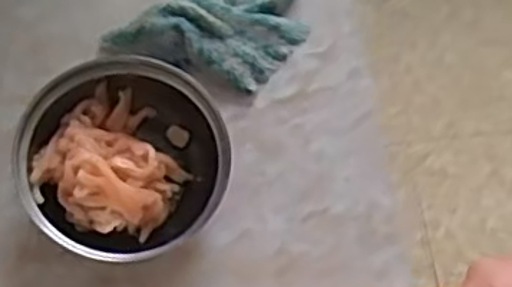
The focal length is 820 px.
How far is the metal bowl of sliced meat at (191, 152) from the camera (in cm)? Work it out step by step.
Opposite edges: (12, 158), (232, 158)
Actual size: about 15.3 cm
Size in the image = 232 - 12 = 220 px
Depth = focal length * actual size / size in the image = 820 * 15.3 / 220 = 57.0 cm
